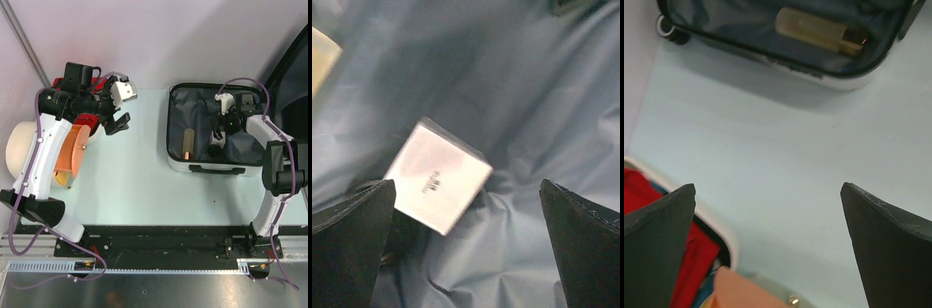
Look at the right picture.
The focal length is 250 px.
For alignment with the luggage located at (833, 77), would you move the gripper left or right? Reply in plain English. Relative to the gripper, the luggage located at (833, 77) is on the right.
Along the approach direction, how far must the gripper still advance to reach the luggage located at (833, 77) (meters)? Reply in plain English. The approach depth from the fingertips to the luggage located at (833, 77) is about 0.227 meters.
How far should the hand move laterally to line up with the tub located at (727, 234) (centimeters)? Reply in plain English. The lateral offset of the tub located at (727, 234) from the gripper fingertips is 7.6 centimeters left.
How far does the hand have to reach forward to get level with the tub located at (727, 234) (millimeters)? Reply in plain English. Ignoring sideways offset, the tub located at (727, 234) is ahead of the fingertips along the approach axis by 97 millimeters.
